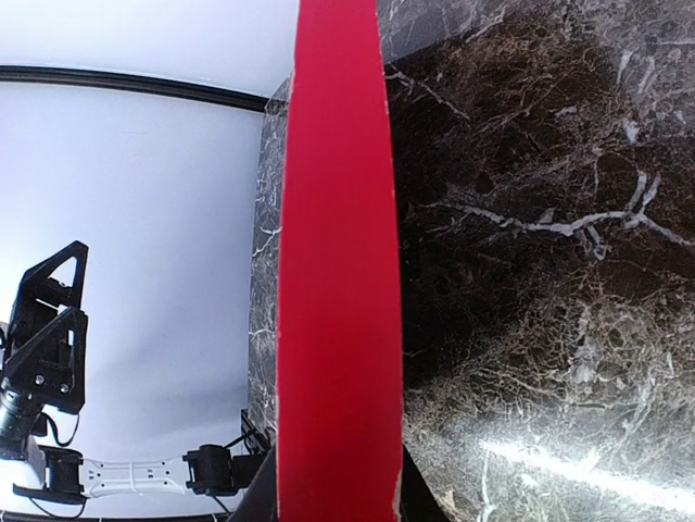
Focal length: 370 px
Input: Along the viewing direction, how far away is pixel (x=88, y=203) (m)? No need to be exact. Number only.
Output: 0.65
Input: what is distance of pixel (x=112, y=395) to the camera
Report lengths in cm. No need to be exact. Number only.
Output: 64
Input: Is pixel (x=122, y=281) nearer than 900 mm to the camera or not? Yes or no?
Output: yes
